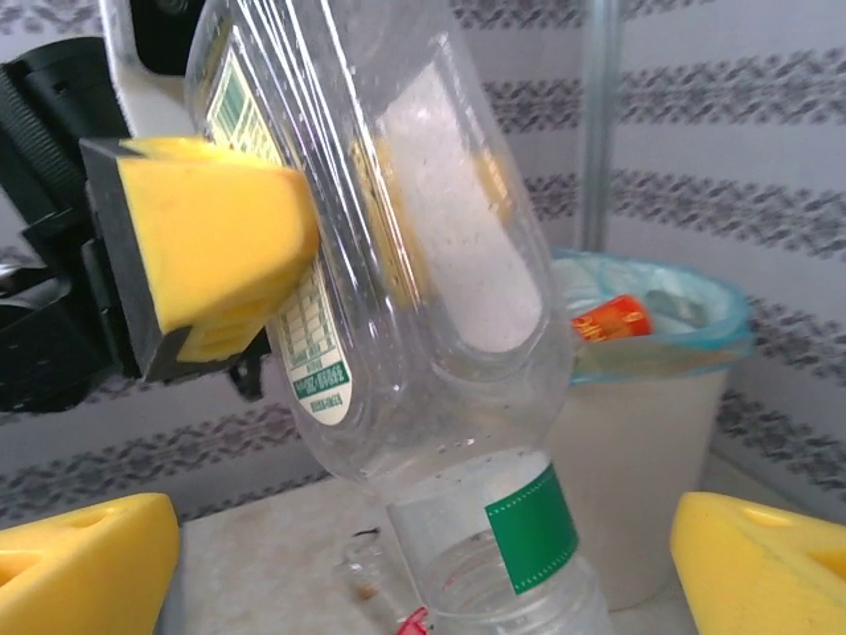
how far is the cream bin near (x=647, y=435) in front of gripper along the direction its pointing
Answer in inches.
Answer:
10.5in
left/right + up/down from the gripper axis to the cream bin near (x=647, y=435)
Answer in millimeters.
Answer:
180mm to the right, then 190mm down
